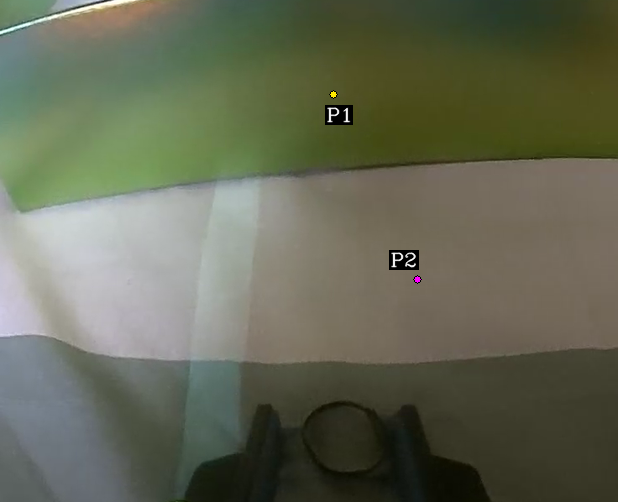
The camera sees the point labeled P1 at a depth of 14.6 cm.
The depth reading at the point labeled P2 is 14.6 cm.
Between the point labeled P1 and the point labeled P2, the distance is 5.9 cm.
